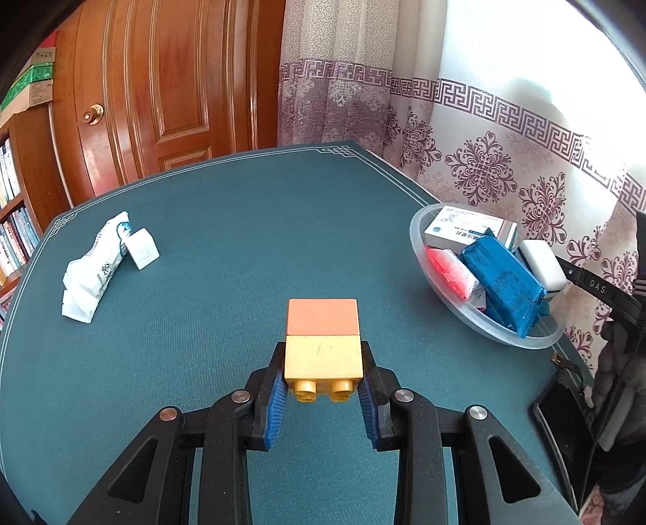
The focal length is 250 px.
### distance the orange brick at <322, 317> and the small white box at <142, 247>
about 9.0 inches

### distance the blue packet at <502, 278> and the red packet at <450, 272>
about 2.0 inches

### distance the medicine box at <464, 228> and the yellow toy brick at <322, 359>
about 9.4 inches

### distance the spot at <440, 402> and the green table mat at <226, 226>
about 11.5 inches

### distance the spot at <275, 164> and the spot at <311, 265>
about 11.0 inches

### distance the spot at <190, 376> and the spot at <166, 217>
about 9.6 inches

